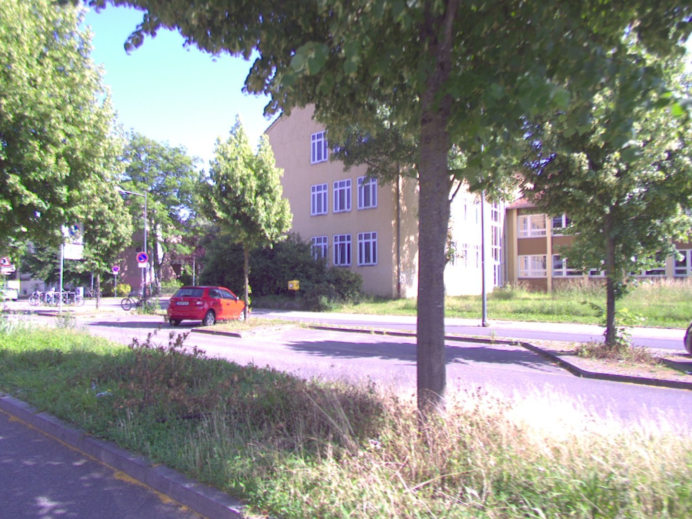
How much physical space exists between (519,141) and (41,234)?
35.3 ft

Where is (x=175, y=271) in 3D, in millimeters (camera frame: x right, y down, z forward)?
(-21229, 1463, 58090)

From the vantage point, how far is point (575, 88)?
2.36 meters

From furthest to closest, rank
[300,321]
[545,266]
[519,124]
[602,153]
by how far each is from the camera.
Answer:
[545,266], [300,321], [602,153], [519,124]

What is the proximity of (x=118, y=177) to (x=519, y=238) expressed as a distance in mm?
39496

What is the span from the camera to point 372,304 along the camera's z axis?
2546cm

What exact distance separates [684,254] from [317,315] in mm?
15784

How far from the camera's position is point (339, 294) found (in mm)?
26118

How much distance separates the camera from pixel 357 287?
1043 inches

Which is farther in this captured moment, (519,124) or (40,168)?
(40,168)

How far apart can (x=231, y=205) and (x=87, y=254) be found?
38.6 feet

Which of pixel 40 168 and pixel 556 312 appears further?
pixel 556 312

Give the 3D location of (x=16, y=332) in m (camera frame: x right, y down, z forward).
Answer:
(-6.93, 1.49, 9.53)

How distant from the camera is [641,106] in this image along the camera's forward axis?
2.79m

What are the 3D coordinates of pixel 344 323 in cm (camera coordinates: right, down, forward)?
(-7, 237, 1825)

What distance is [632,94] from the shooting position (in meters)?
2.82

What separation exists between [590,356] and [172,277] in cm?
5491

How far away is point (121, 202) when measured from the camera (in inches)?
942

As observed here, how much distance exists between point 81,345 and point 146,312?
16.7 meters

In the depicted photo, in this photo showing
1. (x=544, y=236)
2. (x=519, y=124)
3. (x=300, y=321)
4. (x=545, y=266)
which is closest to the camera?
(x=519, y=124)

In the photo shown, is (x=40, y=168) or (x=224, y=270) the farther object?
(x=224, y=270)

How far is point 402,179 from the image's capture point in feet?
101

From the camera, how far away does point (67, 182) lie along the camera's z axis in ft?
35.1
